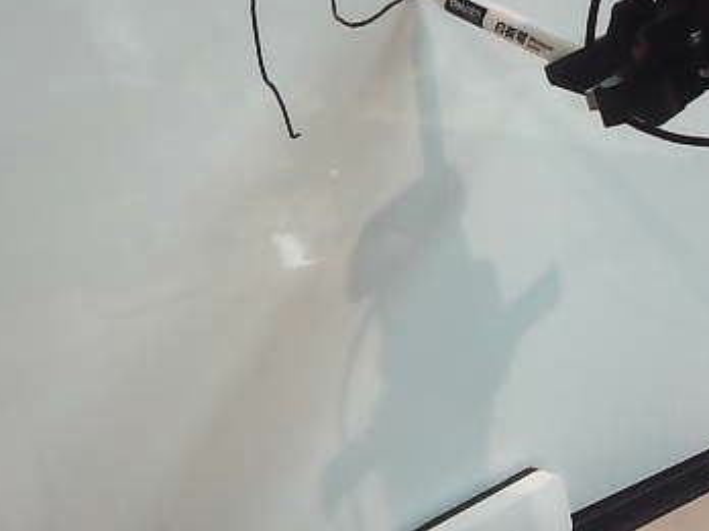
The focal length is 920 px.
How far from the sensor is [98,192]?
1.621 feet

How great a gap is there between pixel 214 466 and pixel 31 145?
22.0 centimetres

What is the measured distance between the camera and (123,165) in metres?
0.497

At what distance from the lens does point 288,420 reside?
0.577m

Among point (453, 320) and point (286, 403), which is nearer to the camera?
point (286, 403)

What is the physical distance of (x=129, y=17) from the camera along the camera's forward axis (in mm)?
481

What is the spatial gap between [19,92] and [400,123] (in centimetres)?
22.4

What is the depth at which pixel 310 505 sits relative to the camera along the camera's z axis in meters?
0.598

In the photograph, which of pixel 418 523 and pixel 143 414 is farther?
pixel 418 523

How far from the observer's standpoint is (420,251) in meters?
0.594

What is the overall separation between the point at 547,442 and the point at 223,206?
0.309 m

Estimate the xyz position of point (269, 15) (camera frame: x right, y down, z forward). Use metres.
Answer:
(-0.047, -0.141, 0.515)

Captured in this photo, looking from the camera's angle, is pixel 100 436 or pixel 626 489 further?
pixel 626 489

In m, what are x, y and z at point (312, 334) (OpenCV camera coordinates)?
(-0.026, 0.043, 0.571)

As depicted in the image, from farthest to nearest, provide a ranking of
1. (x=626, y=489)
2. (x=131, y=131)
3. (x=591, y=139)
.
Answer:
(x=626, y=489) > (x=591, y=139) > (x=131, y=131)

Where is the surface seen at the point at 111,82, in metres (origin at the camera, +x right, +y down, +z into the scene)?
(-0.129, -0.097, 0.484)

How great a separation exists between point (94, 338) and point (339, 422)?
0.169 metres

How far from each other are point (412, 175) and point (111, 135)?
0.622 feet

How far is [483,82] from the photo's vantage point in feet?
1.930

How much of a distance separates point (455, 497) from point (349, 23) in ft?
1.087

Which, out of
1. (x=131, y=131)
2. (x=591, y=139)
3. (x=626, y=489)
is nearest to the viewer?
(x=131, y=131)

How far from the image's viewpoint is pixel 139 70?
0.489 meters

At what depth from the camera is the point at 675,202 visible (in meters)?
0.687
